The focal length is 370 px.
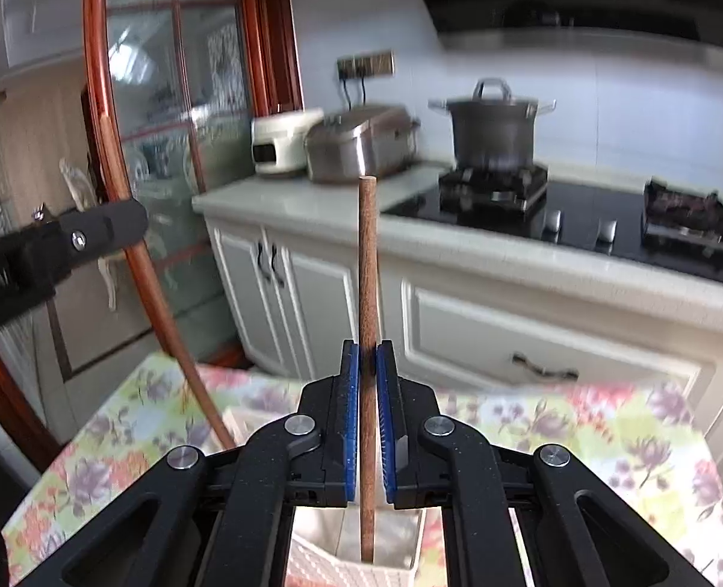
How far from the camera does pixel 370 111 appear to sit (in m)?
0.950

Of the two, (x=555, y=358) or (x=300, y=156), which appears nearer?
(x=555, y=358)

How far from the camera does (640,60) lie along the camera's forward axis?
0.606m

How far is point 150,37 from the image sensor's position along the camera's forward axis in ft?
3.117

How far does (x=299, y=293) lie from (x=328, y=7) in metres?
1.091

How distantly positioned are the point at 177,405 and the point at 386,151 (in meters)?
0.835

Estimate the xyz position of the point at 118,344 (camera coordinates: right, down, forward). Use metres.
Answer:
(-1.453, 0.337, 1.881)

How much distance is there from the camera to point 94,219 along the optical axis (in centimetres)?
10.4

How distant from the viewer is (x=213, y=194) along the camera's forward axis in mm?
1178

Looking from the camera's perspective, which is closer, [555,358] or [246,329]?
[555,358]

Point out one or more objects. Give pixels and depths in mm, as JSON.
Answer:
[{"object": "floral tablecloth", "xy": [601, 425], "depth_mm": 346}]

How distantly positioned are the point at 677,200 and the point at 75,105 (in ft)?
19.278

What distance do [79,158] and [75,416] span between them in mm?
4305

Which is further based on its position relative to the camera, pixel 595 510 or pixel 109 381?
pixel 109 381

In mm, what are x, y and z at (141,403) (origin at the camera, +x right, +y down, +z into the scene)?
(-319, 167, 458)

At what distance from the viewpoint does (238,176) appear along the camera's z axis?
4.852 feet

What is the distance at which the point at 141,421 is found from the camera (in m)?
0.425

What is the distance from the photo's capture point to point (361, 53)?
1137 mm
